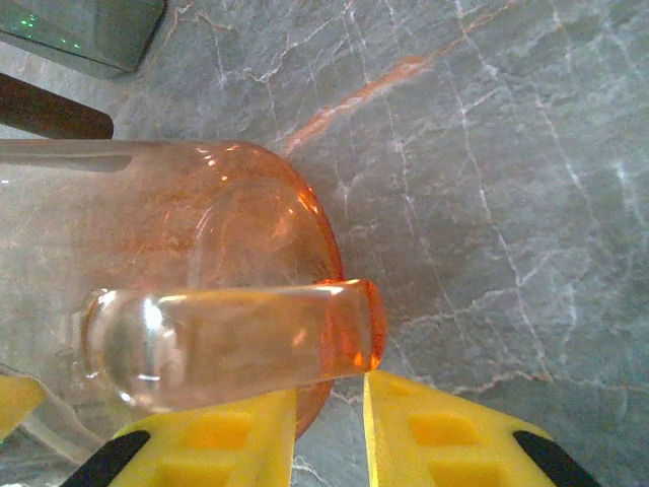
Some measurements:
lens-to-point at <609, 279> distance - 78 millimeters
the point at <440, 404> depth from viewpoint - 72 millimeters
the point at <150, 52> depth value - 197 millimeters
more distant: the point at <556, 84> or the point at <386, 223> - the point at <386, 223>
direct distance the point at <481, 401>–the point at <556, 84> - 74 millimeters
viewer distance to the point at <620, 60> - 78 millimeters
